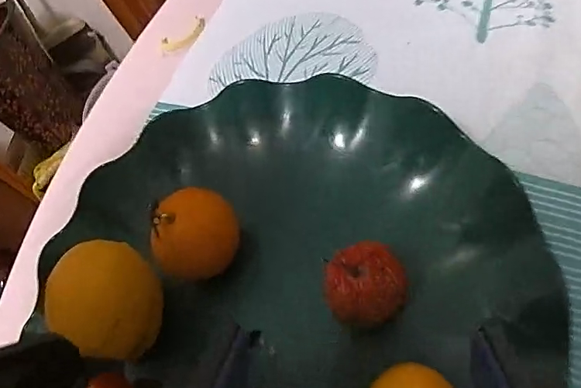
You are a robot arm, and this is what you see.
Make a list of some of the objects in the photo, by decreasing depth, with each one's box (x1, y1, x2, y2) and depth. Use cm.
yellow orange fruit: [151, 187, 240, 281]; 18.0 cm
yellow orange fruit: [43, 240, 163, 360]; 16.6 cm
wrinkled red fruit: [324, 241, 407, 328]; 16.3 cm

